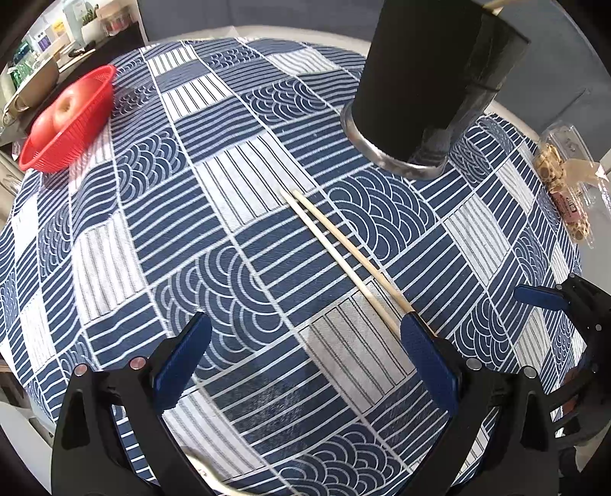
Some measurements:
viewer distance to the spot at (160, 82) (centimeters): 21.4
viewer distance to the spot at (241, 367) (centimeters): 12.9
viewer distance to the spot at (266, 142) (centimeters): 18.4
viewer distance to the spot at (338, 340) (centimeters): 14.0
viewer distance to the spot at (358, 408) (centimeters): 12.5
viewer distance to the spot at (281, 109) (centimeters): 20.1
